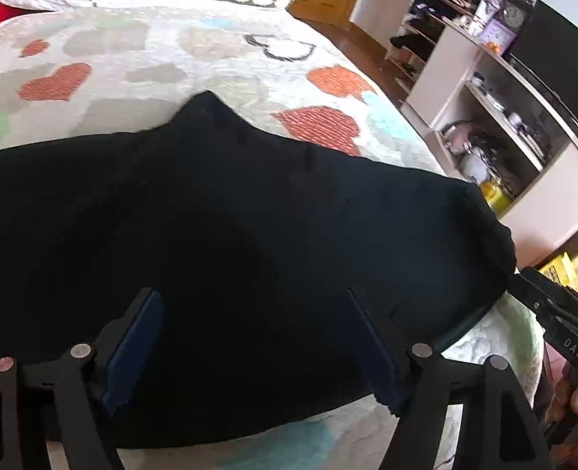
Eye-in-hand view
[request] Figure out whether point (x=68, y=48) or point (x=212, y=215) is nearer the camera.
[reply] point (x=212, y=215)
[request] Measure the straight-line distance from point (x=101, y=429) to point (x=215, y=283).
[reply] 11.2 cm
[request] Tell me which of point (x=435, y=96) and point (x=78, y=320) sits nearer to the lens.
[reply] point (x=78, y=320)
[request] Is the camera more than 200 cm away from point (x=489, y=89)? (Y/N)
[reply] N
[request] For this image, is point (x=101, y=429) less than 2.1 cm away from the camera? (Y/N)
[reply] N
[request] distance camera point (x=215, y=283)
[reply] 15.4 cm
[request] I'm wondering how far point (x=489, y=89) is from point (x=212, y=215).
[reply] 168.8 cm
